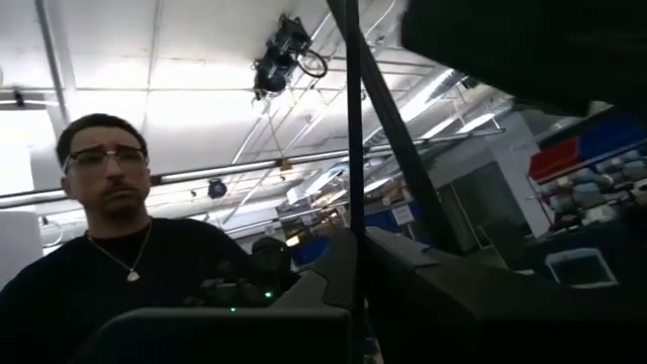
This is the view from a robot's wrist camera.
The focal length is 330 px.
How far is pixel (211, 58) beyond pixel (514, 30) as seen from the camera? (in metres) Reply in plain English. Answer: Depth difference is 2.92 m.
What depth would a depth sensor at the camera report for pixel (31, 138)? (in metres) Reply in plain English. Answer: 2.88 m or so.
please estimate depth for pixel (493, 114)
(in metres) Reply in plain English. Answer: That's 4.75 m.
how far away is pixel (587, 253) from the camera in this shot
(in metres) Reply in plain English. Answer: I'd say 1.90 m.
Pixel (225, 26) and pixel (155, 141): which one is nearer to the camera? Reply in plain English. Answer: Pixel (225, 26) is the nearer one.
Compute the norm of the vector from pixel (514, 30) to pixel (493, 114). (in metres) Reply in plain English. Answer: About 5.34 m, straight-line.
